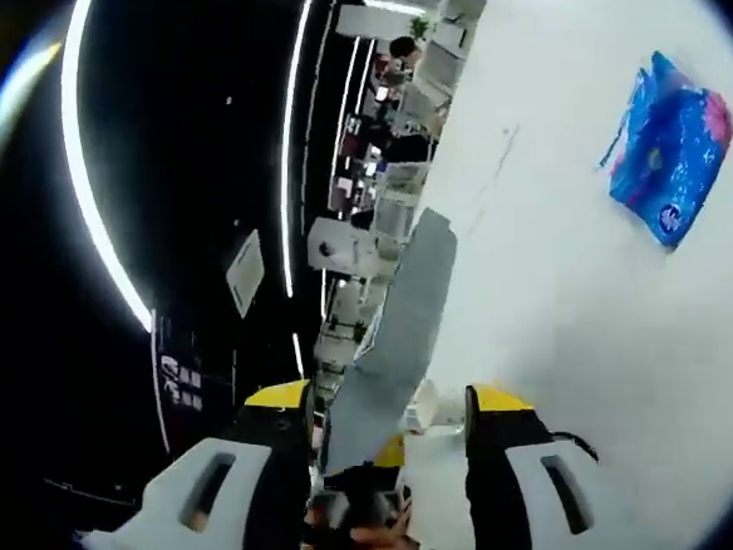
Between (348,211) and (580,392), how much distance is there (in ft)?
12.519

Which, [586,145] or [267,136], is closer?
[586,145]

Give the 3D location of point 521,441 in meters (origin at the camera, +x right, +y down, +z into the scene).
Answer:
(0.041, 0.046, 0.053)

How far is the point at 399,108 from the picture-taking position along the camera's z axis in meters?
2.629

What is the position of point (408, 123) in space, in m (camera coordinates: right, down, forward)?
(0.469, -1.782, 2.728)

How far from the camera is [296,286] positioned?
568.1 centimetres

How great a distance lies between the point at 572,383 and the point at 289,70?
4325 mm

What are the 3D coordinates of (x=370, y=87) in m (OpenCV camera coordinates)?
(0.021, -4.169, 4.825)

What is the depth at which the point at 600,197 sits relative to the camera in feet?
0.533

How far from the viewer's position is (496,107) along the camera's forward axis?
41.1cm

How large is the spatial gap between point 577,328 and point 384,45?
6231 mm

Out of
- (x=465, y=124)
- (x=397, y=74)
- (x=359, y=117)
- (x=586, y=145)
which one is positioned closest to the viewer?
(x=586, y=145)

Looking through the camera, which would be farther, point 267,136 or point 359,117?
point 267,136

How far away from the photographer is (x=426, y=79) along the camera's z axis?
4.755ft

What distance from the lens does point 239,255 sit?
10.042 ft

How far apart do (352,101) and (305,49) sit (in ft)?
5.792

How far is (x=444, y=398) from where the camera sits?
294 millimetres

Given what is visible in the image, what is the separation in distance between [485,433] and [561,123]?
341mm

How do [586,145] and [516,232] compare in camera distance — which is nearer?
[586,145]

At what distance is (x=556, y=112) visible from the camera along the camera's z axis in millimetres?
223

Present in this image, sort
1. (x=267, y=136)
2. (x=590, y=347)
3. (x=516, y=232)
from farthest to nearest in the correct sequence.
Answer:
(x=267, y=136) → (x=516, y=232) → (x=590, y=347)

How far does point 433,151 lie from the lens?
2123mm

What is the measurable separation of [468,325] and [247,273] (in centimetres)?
348.8
